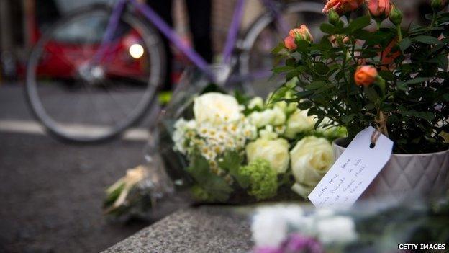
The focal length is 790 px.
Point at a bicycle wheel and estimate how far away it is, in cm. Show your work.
Location: (93, 77)
Endpoints: (36, 116), (155, 31)
Apparent size = √((155 − 36)² + (116 − 31)²) = 146 px
Physical size ≈ 66.1 cm
Depth = focal length × physical size ÷ apparent size = 790 × 66.1 ÷ 146 = 357.7 cm
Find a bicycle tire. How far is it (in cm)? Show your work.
Location: (142, 105)
Endpoints: (32, 112), (162, 45)
Apparent size = √((162 − 32)² + (112 − 45)²) = 146 px
Physical size ≈ 62.6 cm
Depth = focal length × physical size ÷ apparent size = 790 × 62.6 ÷ 146 = 338.7 cm
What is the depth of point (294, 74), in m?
1.545
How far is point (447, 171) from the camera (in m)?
1.522
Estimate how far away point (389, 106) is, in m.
1.494
